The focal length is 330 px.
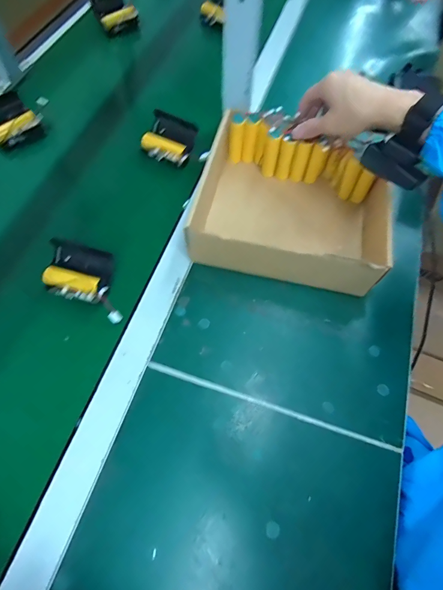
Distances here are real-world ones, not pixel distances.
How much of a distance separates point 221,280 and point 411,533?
0.334m

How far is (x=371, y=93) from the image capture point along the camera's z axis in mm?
371

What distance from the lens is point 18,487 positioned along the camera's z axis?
0.409 metres

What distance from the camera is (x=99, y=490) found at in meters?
0.373

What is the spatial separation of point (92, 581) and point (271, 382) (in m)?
0.258

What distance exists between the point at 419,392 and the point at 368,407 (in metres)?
0.557

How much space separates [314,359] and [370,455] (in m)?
0.117

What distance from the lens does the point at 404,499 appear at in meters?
0.347

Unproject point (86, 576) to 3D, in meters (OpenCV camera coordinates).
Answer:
(-0.129, 0.268, 0.318)

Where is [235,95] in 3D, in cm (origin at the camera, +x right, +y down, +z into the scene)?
(2.1, -29.9, 49.9)

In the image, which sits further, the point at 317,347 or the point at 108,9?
the point at 108,9

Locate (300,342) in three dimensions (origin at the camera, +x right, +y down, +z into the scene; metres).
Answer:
(0.097, 0.058, 0.410)

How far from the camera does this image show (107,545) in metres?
0.344

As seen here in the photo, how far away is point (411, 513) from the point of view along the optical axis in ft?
1.089

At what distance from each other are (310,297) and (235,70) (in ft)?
1.104

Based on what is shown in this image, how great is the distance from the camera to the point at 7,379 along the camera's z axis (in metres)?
0.495

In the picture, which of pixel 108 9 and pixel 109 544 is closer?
pixel 109 544

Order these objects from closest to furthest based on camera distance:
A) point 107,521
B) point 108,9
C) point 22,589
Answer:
point 22,589, point 107,521, point 108,9

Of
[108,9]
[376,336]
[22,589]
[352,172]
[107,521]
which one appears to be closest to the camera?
[22,589]

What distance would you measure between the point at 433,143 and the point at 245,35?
0.279m

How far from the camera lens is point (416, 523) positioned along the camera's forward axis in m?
0.319

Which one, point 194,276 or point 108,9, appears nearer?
point 194,276

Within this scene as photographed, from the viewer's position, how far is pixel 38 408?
498mm
